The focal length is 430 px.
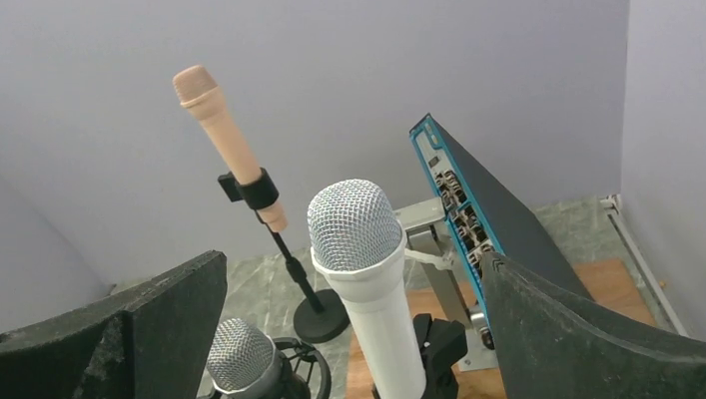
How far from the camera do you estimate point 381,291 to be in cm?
22.0

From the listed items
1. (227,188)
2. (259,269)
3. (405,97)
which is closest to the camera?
(227,188)

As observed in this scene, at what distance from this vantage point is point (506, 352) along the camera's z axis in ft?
0.383

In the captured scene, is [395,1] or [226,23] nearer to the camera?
[395,1]

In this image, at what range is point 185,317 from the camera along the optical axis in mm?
117

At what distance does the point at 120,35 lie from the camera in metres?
0.703

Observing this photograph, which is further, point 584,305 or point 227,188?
point 227,188

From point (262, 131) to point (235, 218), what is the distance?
234mm

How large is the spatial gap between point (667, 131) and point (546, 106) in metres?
0.187

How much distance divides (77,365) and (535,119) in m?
0.747

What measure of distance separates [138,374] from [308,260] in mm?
828

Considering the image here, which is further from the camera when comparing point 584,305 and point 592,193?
point 592,193

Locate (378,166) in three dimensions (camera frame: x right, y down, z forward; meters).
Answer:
(0.049, -0.062, 0.807)

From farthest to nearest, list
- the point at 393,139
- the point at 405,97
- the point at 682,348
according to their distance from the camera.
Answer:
the point at 393,139
the point at 405,97
the point at 682,348

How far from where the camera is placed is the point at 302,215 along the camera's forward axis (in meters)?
0.902

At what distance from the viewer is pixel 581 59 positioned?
0.644 metres

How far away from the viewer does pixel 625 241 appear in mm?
705

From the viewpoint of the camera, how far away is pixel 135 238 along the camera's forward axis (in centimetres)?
100.0

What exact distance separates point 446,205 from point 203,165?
1.771ft

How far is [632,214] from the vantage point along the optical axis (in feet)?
2.441

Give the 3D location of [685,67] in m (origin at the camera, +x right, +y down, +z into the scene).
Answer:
(0.377, -0.150, 0.475)

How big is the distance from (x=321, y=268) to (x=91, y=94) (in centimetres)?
75.1

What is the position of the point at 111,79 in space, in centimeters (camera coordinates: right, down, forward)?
(-41.3, -20.6, 75.3)
